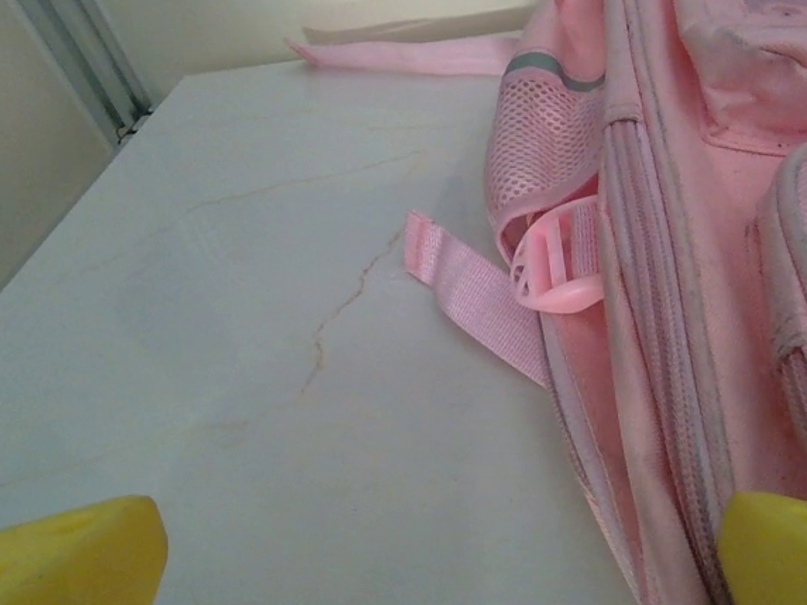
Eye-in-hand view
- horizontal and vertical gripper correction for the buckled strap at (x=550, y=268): Right by 3 cm; up by 1 cm.
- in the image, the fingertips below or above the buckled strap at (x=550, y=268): Below.
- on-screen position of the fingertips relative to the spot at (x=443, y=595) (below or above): Above.
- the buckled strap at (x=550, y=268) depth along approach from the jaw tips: 9 cm.
